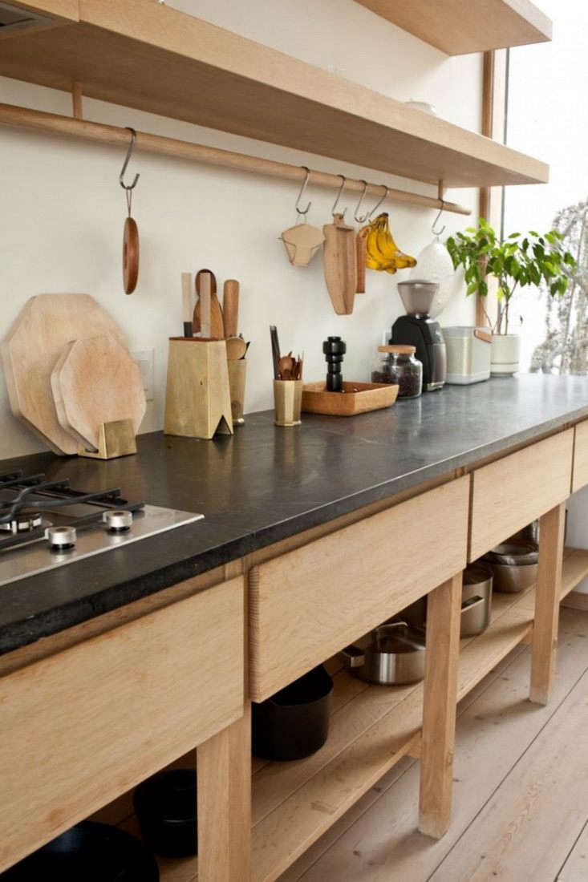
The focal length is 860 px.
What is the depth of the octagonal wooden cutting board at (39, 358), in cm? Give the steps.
Endpoints: (89, 296), (24, 426)
Physical span ~ 24.6 cm
Span in pixels = sqrt((89 - 24)**2 + (426 - 296)**2) = 145 px
Depth = focal length * physical span / span in pixels = 860 * 24.6 / 145 = 145.9 cm
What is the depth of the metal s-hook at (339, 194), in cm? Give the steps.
Endpoints: (342, 175), (337, 217)
Physical span ~ 10.6 cm
Span in pixels = sqrt((342 - 337)**2 + (217 - 175)**2) = 42 px
Depth = focal length * physical span / span in pixels = 860 * 10.6 / 42 = 217.0 cm
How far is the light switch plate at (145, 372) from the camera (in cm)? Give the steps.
Endpoints: (142, 350), (151, 400)
Physical span ~ 10.3 cm
Span in pixels = sqrt((151 - 142)**2 + (400 - 350)**2) = 51 px
Depth = focal length * physical span / span in pixels = 860 * 10.3 / 51 = 173.7 cm
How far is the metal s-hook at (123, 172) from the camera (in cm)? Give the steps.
Endpoints: (137, 135), (126, 213)
Physical span ~ 14.6 cm
Span in pixels = sqrt((137 - 126)**2 + (213 - 135)**2) = 79 px
Depth = focal length * physical span / span in pixels = 860 * 14.6 / 79 = 158.9 cm
